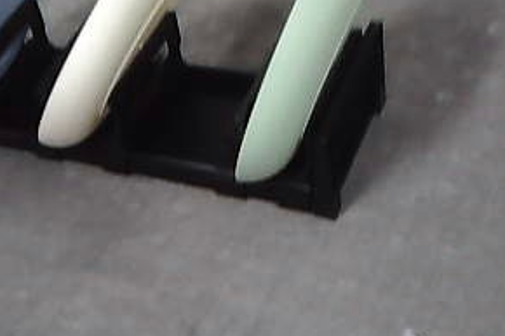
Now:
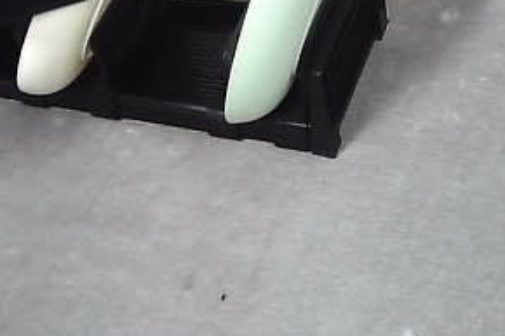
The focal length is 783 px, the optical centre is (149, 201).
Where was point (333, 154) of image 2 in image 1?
[334, 216]
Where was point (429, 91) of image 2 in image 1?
[424, 163]
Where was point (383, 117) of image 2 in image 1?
[382, 185]
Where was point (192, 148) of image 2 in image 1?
[199, 205]
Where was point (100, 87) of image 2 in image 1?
[113, 143]
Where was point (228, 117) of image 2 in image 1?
[238, 176]
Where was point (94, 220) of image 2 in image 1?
[103, 268]
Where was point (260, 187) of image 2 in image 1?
[264, 244]
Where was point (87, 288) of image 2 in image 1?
[94, 332]
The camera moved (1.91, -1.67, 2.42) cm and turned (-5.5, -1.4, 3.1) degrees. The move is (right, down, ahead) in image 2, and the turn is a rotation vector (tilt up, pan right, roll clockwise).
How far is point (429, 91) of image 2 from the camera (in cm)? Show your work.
Same point in image 1: (424, 163)
Lens distortion: small
Corrected for the turn = (424, 163) rotated by (5.5, 1.4, -3.1) degrees = (444, 71)
Shift in y = 71 − 91 = -20 px
Pixels from centre = 71 − 201 = -130 px
Depth = (focal length × move down − pixels from centre × move ahead) ÷ shift = (783 × (-1.67) − (-130) × 2.42) ÷ (-20) = (-1307.61 − (-314.6)) ÷ (-20) = -993.01 ÷ (-20) = 49.7 cm
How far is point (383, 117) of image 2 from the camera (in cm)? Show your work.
Same point in image 1: (382, 185)
Lens distortion: small
Corrected for the turn = (382, 185) rotated by (5.5, 1.4, -3.1) degrees = (402, 96)
Shift in y = 96 − 117 = -21 px
Pixels from centre = 96 − 201 = -105 px
Depth = (focal length × move down − pixels from centre × move ahead) ÷ shift = (783 × (-1.67) − (-105) × 2.42) ÷ (-21) = (-1307.61 − (-254.1)) ÷ (-21) = -1053.51 ÷ (-21) = 50.2 cm
